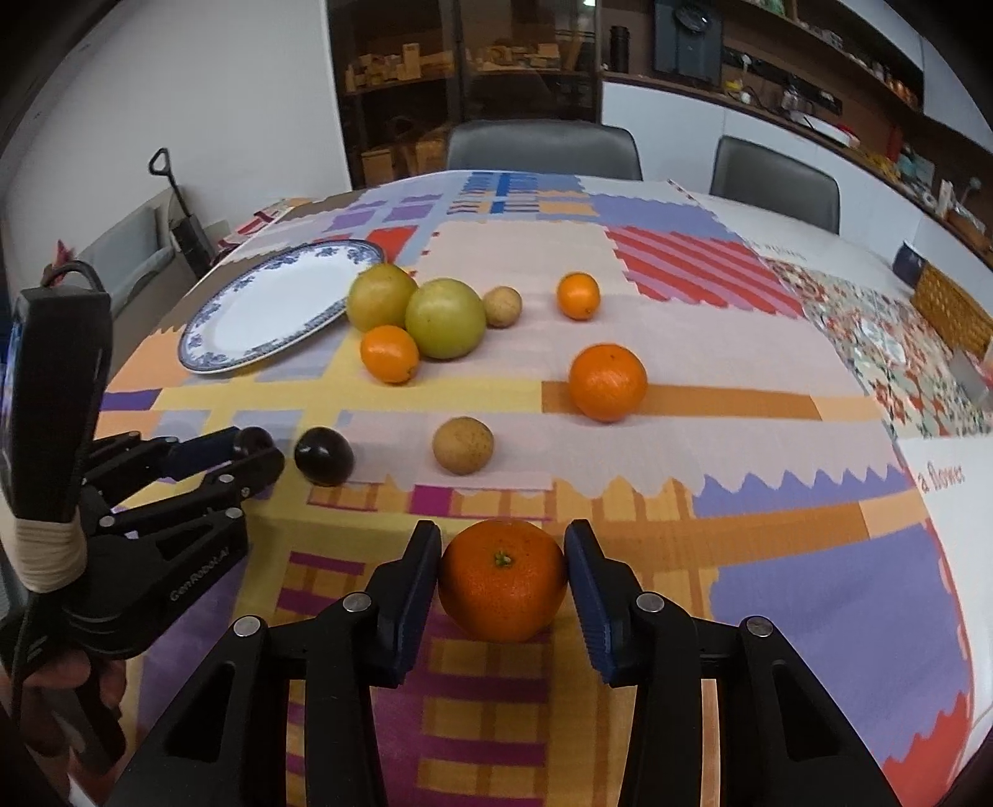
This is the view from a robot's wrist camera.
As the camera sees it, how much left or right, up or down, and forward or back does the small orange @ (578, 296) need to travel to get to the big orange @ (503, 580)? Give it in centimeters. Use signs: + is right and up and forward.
(-5.0, -12.8, -14.1)
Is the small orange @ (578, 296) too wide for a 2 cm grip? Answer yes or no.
yes
